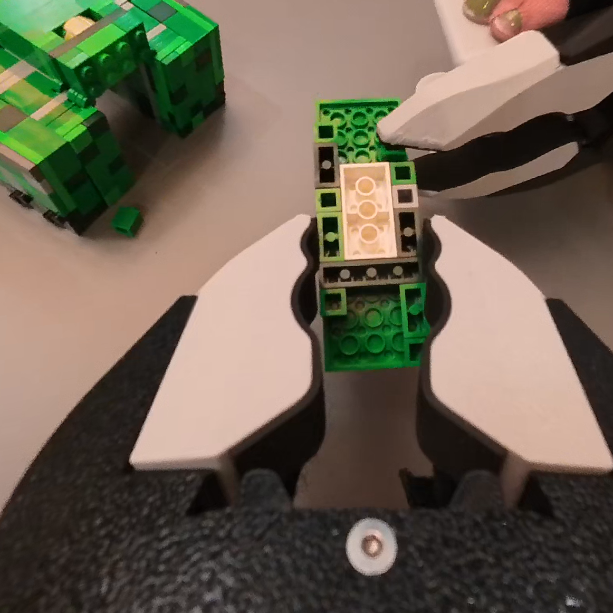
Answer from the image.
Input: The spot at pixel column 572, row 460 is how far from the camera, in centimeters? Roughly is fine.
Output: 6 centimetres
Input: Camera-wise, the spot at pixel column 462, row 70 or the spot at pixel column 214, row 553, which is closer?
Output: The spot at pixel column 214, row 553
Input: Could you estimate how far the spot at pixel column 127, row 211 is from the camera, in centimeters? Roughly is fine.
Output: 19 centimetres
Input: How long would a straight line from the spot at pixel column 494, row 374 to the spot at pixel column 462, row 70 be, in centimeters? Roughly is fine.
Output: 9 centimetres
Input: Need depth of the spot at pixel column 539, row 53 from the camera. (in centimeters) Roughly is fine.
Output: 11 centimetres
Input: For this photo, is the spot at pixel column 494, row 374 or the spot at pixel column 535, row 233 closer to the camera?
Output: The spot at pixel column 494, row 374
